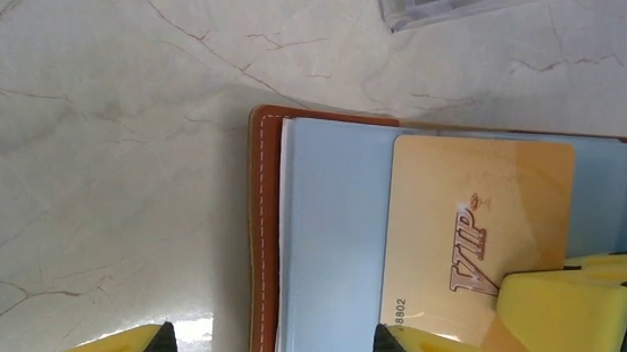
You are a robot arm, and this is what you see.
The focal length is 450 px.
* **the yellow-orange card side-to-side offset:** Right by 6.4 cm.
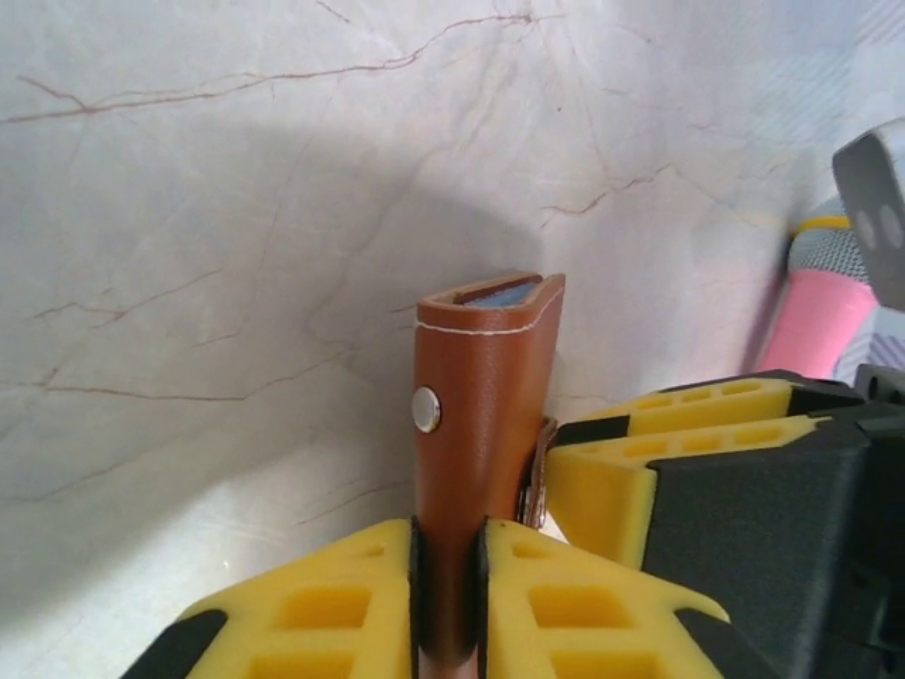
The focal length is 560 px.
* **the pink microphone side-to-side offset:** Right by 17.8 cm.
